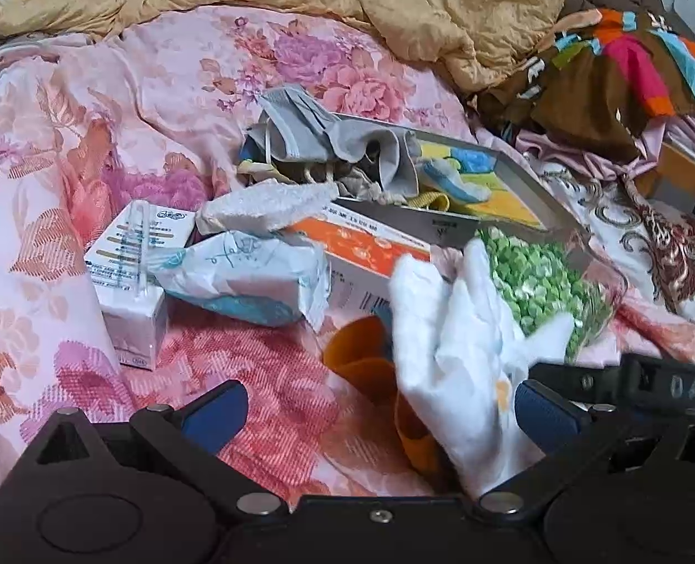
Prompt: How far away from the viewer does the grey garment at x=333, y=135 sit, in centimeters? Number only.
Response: 33.0

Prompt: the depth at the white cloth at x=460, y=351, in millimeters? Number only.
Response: 150

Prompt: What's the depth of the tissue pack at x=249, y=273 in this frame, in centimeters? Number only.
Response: 19.1

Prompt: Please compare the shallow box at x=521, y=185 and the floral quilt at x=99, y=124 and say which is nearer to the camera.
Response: floral quilt

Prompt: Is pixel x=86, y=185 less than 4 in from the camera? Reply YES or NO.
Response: NO

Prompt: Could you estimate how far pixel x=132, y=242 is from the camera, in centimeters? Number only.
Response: 21.3

